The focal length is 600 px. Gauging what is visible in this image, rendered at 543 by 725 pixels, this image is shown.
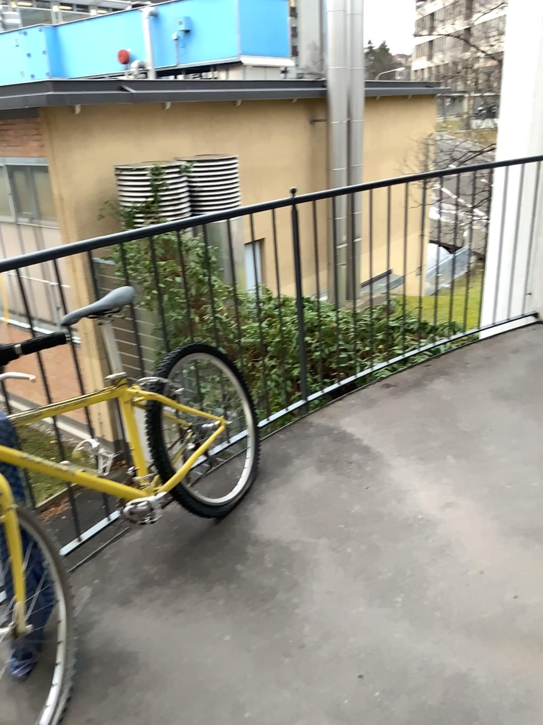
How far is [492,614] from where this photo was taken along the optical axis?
5.61 ft

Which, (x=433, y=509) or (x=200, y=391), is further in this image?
(x=200, y=391)

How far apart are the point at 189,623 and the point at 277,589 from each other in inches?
11.2

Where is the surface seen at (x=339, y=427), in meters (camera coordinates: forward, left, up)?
(2.75, -0.32, -0.33)

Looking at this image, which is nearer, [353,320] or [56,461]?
[56,461]

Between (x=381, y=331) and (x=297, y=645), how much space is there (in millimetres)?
1925

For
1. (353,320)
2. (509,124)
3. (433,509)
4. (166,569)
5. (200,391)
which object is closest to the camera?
(166,569)

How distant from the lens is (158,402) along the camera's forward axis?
204cm

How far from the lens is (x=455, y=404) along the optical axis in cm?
289

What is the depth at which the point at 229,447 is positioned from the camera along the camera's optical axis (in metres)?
2.42

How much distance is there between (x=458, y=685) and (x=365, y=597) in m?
0.35

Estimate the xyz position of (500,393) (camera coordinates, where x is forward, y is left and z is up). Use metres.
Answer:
(2.98, -1.14, -0.19)

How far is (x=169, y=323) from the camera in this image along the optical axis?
2.24 m

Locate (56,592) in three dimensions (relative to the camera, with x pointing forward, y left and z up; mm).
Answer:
(1569, 558, -619)

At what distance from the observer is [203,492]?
2.28 metres

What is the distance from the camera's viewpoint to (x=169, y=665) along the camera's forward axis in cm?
160

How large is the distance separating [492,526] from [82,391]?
1446mm

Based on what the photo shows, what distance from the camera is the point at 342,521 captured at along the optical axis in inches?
83.9

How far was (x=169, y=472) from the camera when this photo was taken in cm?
203

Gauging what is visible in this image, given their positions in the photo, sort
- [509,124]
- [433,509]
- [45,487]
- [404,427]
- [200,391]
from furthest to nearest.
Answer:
[509,124], [404,427], [200,391], [433,509], [45,487]

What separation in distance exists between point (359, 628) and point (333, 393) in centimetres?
145

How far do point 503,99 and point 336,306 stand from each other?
7.31ft
